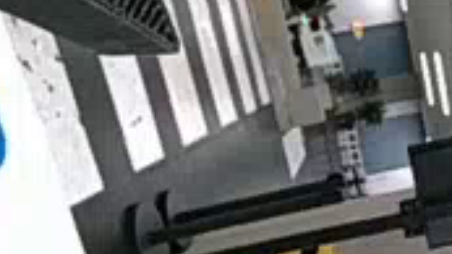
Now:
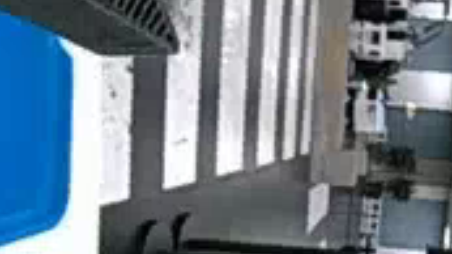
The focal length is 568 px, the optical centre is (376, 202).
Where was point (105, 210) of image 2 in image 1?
[79, 209]
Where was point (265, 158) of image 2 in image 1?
[227, 117]
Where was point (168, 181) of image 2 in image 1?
[137, 163]
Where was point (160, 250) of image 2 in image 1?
[150, 231]
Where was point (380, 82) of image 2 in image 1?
[319, 10]
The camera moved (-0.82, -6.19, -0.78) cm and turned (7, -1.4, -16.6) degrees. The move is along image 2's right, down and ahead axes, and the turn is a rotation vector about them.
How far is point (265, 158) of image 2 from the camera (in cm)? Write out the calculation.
Match in image 1: (227, 117)
Lens distortion: small
With the camera's turn undone = (227, 117) rotated by (-7, 1.4, 16.6) degrees = (264, 150)
Parallax in y = 150 - 158 = -8 px, too small to triangulate
Depth ≈ 449.2 cm
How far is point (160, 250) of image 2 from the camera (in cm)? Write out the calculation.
Match in image 1: (150, 231)
Lens distortion: small
With the camera's turn undone = (150, 231) rotated by (-7, 1.4, 16.6) degrees = (155, 236)
Parallax in y = 236 - 250 = -14 px
Pixels from centre = 236 - 202 = 34 px
Depth = (focal length · move down - pixels from centre · move ahead) / parallax = (568 · (-6.19) - 34 · (-0.78)) / (-14) = (-3515.92 - (-26.52)) / (-14) = -3489.4 / (-14) = 249.2 cm
